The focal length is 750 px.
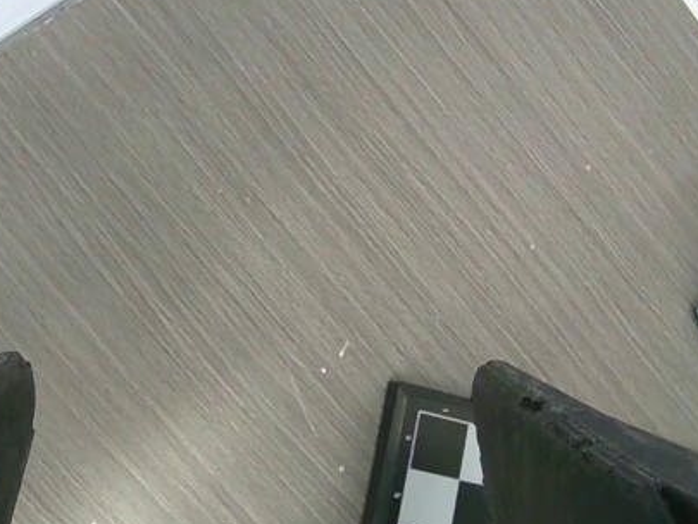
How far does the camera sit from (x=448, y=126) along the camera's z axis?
0.476m

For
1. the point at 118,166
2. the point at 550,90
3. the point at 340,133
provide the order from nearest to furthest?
the point at 118,166 → the point at 340,133 → the point at 550,90

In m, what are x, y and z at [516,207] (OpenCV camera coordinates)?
(0.104, -0.034, 0.487)

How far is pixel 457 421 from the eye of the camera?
16.92 inches

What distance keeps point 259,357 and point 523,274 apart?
0.179 m

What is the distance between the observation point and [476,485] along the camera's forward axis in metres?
0.429

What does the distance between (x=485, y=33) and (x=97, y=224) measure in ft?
0.911

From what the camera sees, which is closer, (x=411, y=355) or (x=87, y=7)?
(x=87, y=7)

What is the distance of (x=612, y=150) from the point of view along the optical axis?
0.523m

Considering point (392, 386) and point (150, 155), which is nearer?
point (150, 155)

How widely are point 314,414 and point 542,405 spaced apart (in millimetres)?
306

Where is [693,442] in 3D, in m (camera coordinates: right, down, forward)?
(0.225, 0.119, 0.513)

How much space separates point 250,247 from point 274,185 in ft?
0.129

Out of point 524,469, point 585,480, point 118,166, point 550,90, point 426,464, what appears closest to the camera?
point 585,480

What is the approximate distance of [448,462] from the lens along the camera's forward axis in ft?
1.390

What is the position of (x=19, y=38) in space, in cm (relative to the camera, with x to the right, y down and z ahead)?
(-17.6, -11.9, 38.3)

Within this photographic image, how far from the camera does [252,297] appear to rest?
0.410 m

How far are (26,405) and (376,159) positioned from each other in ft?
1.099

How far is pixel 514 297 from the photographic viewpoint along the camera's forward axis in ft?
1.562

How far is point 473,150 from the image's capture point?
1.575ft

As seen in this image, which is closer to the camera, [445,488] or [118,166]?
[118,166]

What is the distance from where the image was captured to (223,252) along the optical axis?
0.407m

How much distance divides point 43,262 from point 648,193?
0.395m
